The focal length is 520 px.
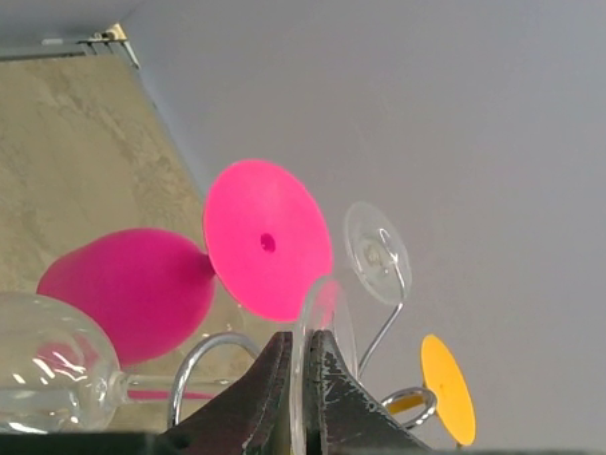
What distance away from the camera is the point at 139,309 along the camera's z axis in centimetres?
26.6

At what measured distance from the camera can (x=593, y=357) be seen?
24.42 inches

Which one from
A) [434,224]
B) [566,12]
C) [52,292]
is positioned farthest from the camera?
[434,224]

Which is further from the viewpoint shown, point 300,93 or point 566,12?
point 300,93

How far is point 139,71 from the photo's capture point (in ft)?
2.403

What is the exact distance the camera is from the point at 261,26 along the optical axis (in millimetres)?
654

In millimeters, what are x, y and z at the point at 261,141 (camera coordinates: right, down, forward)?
(-54, -114, 705)

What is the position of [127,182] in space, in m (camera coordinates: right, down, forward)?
(-0.208, -0.053, 0.635)

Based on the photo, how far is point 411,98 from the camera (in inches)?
24.02

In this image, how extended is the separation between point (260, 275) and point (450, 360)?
20.5cm

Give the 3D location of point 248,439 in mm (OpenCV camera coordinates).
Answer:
(-8, 30, 73)

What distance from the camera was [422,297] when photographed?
687 millimetres

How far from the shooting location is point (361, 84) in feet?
2.059

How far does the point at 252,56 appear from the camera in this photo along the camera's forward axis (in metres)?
0.672

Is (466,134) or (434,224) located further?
(434,224)

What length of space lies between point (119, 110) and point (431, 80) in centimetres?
38.3

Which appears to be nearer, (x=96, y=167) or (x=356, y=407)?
(x=356, y=407)

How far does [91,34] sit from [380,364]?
1.974 ft

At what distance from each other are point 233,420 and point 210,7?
67.3 centimetres

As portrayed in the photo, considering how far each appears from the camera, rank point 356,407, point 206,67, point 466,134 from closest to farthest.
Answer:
point 356,407 < point 466,134 < point 206,67

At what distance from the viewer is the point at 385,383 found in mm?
754

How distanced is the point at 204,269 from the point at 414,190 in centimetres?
42.4

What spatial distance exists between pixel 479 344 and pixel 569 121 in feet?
0.996
